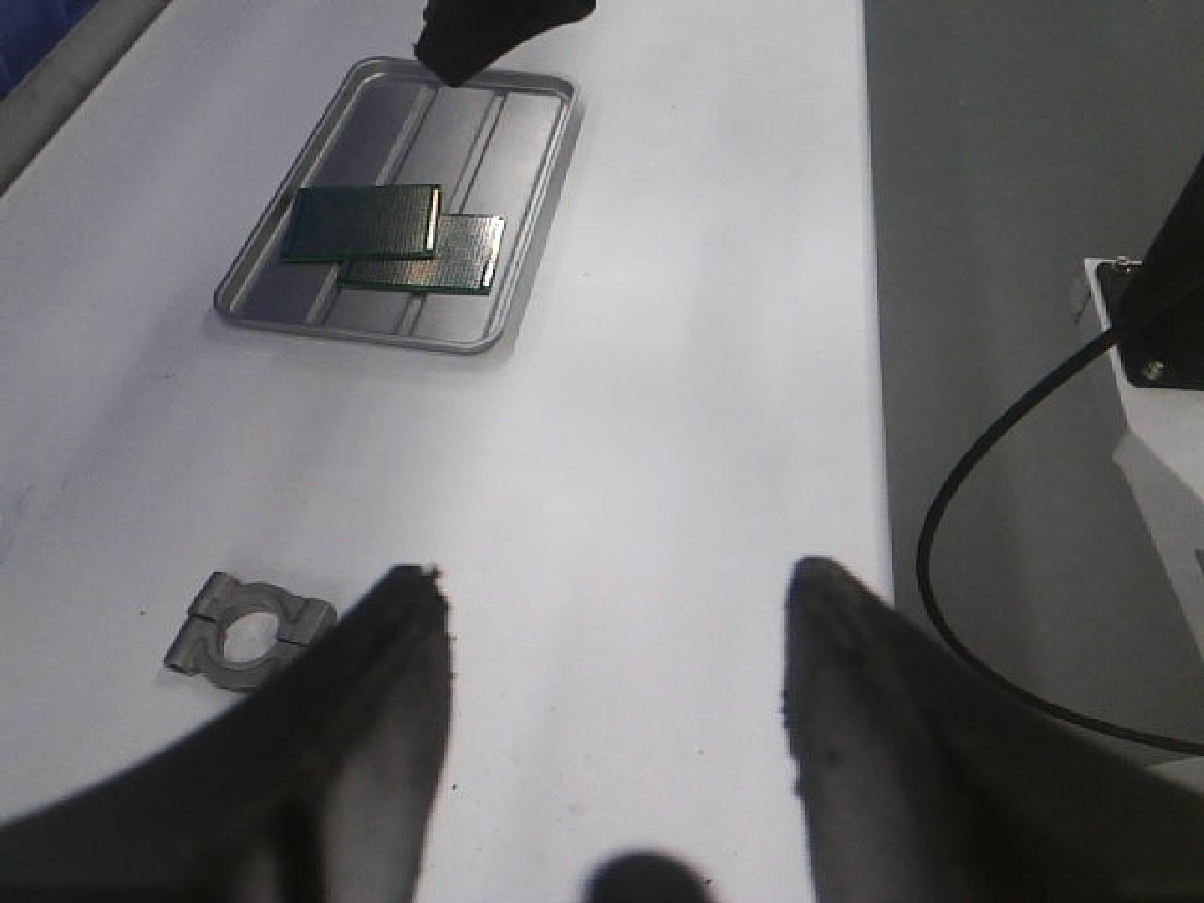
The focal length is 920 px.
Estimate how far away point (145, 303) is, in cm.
47.3
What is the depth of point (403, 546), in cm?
38.2
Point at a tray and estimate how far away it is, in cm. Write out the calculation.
Pixel: (491, 140)
Edge pixels: (280, 186), (549, 221)
Size in pixels = sqrt((549 - 280)^2 + (221 - 186)^2) = 271 px
True size ≈ 15.2 cm
Distance from the camera = focal length * true size / size in pixels = 920 * 15.2 / 271 = 51.6 cm
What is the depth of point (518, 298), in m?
0.473
